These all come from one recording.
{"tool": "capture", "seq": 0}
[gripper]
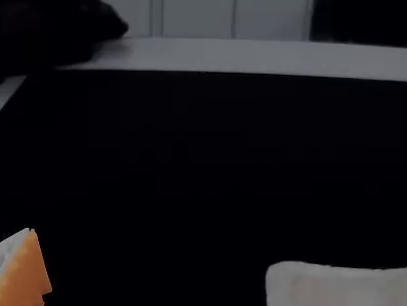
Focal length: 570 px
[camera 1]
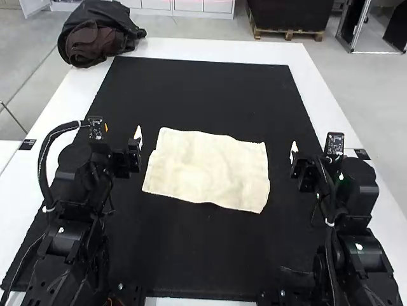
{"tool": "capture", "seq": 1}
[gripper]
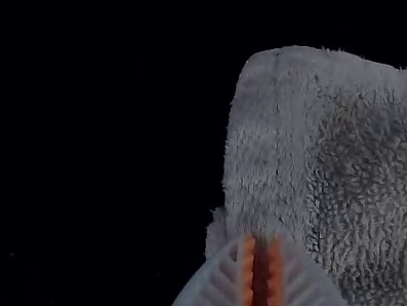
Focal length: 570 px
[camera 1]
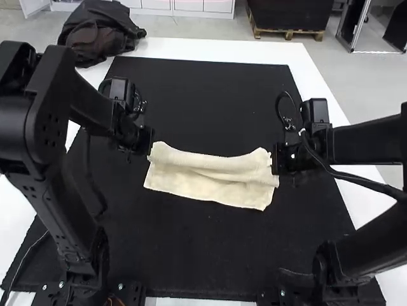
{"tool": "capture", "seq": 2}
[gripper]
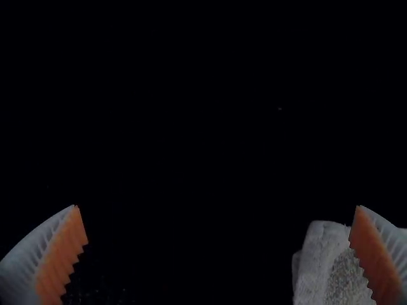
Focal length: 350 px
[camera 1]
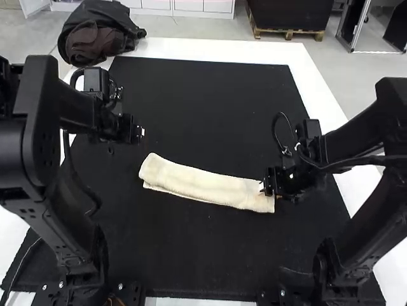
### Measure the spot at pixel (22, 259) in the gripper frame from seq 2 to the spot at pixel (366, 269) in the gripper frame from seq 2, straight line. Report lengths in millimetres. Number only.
111

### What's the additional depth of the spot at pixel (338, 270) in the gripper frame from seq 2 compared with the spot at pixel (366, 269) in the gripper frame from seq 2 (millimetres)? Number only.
87

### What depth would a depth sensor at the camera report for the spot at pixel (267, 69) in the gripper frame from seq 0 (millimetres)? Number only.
922

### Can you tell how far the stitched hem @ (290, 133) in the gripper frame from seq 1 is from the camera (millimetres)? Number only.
153

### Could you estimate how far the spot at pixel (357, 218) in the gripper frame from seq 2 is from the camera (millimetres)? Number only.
115

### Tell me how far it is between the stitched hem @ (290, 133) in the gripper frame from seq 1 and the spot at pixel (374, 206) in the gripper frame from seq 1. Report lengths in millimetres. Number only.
31

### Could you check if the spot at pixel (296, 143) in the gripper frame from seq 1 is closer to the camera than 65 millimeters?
No

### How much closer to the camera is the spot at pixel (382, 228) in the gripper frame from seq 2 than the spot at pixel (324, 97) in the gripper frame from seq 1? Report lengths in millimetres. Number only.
55

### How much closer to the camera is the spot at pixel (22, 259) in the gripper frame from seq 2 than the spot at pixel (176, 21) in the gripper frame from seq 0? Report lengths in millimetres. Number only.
3296

